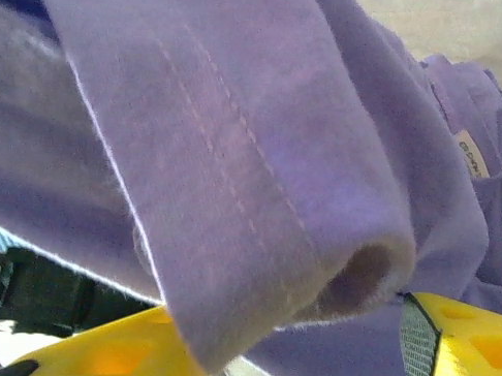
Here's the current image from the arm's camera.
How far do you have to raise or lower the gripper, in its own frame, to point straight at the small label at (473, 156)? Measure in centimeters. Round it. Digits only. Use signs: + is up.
-4
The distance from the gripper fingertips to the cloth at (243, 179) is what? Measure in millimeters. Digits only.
48
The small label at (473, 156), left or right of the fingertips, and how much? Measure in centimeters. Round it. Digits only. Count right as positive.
+11
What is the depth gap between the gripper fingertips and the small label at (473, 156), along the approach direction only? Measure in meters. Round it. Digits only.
0.17
